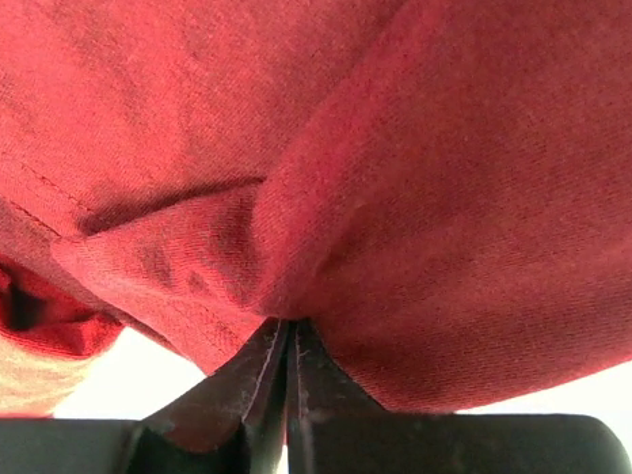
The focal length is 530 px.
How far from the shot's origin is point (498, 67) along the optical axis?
0.084 m

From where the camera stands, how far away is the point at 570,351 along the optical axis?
10.8cm

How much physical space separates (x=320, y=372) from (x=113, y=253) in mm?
59

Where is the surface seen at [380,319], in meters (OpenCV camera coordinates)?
(0.015, 0.019, 0.120)

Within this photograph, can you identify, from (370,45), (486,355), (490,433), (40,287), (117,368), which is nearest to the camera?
(490,433)

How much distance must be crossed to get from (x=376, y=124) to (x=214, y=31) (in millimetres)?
33

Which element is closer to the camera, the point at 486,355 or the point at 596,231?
the point at 596,231

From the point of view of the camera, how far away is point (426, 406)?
0.415 ft

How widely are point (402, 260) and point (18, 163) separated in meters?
0.095

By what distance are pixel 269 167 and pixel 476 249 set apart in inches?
1.74

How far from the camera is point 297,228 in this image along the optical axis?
0.107 m

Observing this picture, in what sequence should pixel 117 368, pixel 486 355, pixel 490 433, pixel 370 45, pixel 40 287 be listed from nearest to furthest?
pixel 490 433
pixel 370 45
pixel 486 355
pixel 40 287
pixel 117 368

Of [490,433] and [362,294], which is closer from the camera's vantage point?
[490,433]

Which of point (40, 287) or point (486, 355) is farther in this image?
point (40, 287)

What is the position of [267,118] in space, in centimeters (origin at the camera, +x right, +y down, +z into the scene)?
(-0.9, -2.2, 10.2)

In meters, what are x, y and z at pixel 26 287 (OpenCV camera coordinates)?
(-0.082, 0.014, 0.148)

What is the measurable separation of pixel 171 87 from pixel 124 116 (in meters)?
0.015

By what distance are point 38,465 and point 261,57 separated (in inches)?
3.11

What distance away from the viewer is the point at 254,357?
0.350ft

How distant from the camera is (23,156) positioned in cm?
12.7

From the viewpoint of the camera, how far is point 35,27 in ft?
0.342

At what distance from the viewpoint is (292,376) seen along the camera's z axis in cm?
10.1

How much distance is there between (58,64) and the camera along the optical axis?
10.8cm
